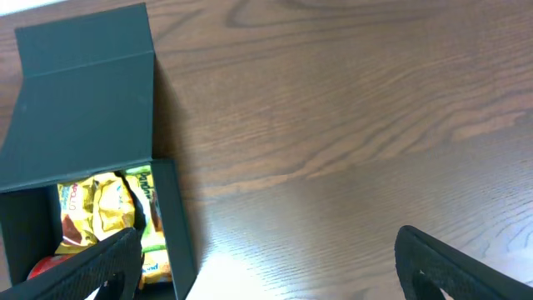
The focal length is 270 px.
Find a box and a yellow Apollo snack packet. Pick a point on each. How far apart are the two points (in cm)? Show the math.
Box: at (80, 132), depth ≈ 34.9 cm
Yellow Apollo snack packet: at (113, 216), depth ≈ 36.2 cm
Offset across the image ≈ 11.8 cm
Depth offset = 36.2 − 34.9 = 1.3 cm
Distance = √(offset across the image² + depth offset²) = √(11.8² + 1.3²) = 11.9 cm
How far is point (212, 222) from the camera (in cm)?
40.2
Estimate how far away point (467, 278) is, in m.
0.062
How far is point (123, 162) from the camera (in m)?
0.322
